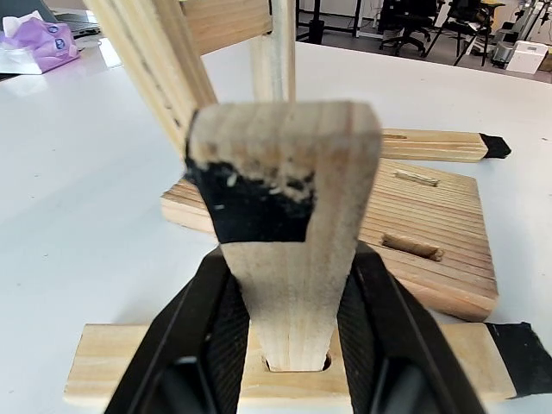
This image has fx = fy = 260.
the surface at (238, 318)/the surface at (31, 398) closer to camera - The surface at (238, 318).
the surface at (224, 277) camera depth - 6.6 centimeters.
farther target (the surface at (408, 159), the surface at (466, 348)) - The surface at (408, 159).
the surface at (405, 258) depth from viewpoint - 16.2 centimeters.
the surface at (227, 264) observed depth - 6.4 centimeters.
est. distance the surface at (466, 348) to the surface at (238, 318) - 12.0 centimeters.
